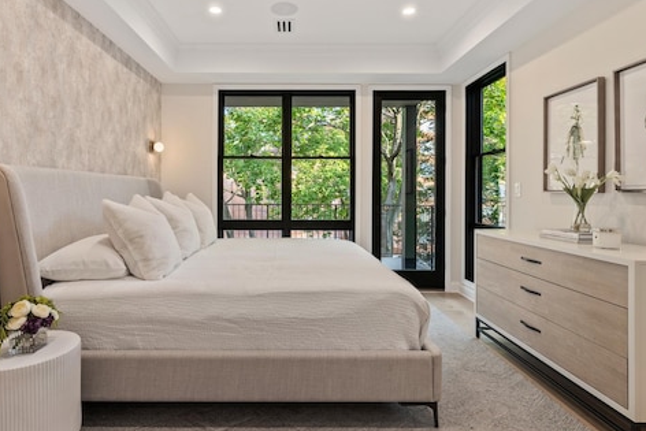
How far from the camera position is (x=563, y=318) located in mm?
2319

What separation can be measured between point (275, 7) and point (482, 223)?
3.07m

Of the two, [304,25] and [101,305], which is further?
[304,25]

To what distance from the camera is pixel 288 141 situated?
485 centimetres

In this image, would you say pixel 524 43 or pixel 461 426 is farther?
pixel 524 43

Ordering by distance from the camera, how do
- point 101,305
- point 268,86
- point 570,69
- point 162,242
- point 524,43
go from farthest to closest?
1. point 268,86
2. point 524,43
3. point 570,69
4. point 162,242
5. point 101,305

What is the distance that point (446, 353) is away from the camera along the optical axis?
3051 millimetres

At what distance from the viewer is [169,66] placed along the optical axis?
155 inches

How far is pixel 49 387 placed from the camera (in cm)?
151

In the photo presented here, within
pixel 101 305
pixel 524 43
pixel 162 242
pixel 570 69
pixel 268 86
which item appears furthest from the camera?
pixel 268 86

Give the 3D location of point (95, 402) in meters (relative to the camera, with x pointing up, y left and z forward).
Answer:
(-0.97, 1.19, 2.06)

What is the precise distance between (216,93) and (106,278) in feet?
10.2

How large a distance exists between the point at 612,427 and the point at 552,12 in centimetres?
260

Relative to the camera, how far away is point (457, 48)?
391cm

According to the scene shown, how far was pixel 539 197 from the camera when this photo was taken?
3376 millimetres

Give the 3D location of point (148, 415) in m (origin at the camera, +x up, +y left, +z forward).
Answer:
(-1.02, 0.90, 2.05)

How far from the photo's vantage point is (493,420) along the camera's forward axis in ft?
7.14

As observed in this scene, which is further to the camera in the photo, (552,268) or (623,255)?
(552,268)

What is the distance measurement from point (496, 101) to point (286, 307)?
342cm

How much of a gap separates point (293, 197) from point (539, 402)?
3.20 metres

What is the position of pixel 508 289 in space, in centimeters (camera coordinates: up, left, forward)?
(-49, -123, 288)

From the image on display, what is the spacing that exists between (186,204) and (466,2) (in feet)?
9.53

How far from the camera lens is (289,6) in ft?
10.7
